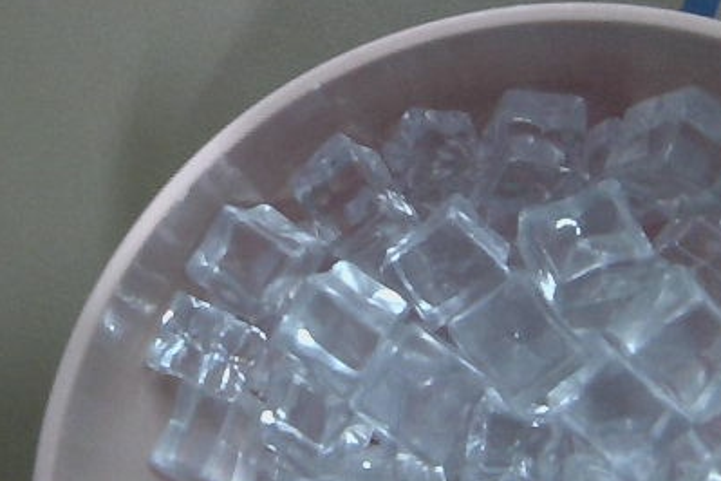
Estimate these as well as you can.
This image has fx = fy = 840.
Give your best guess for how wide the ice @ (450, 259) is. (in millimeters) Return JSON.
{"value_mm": 25}

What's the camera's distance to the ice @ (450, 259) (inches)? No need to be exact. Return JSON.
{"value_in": 8}

